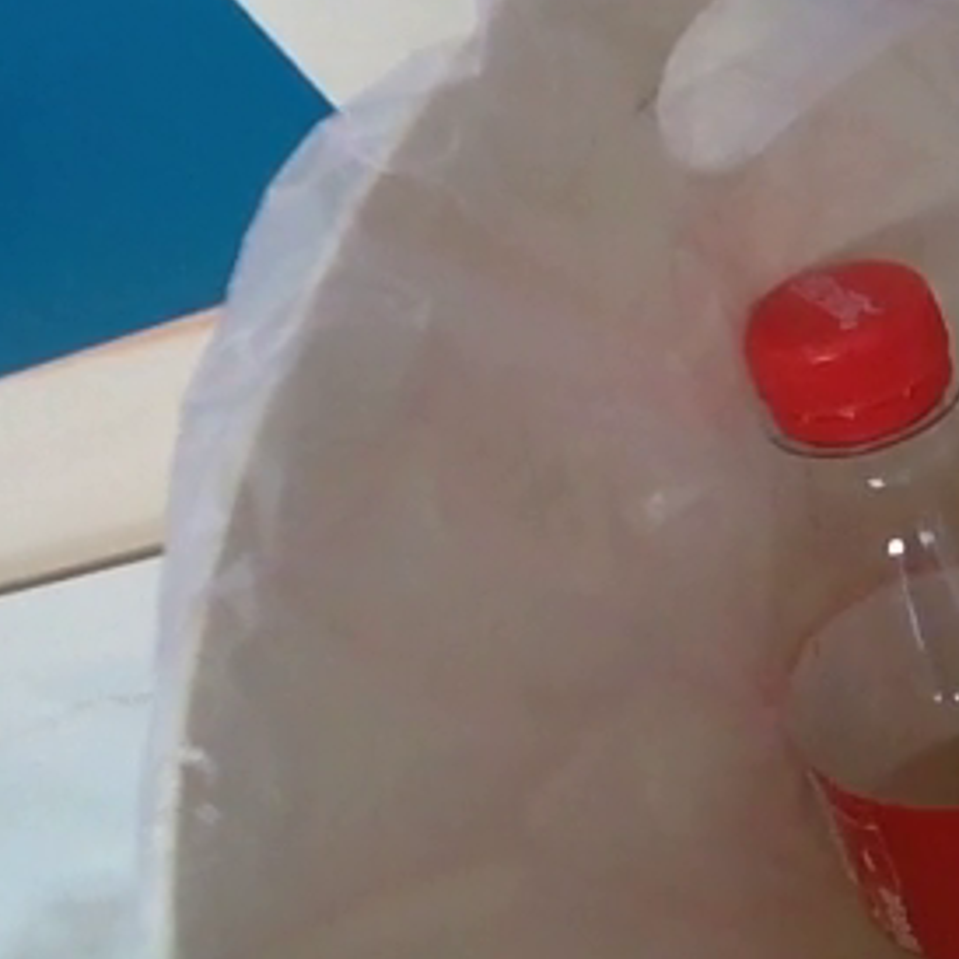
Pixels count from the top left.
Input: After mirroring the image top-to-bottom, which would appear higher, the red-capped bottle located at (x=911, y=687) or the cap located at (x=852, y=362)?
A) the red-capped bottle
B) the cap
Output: A
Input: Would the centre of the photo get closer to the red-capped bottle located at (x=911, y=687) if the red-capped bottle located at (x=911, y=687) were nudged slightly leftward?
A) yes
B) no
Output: A
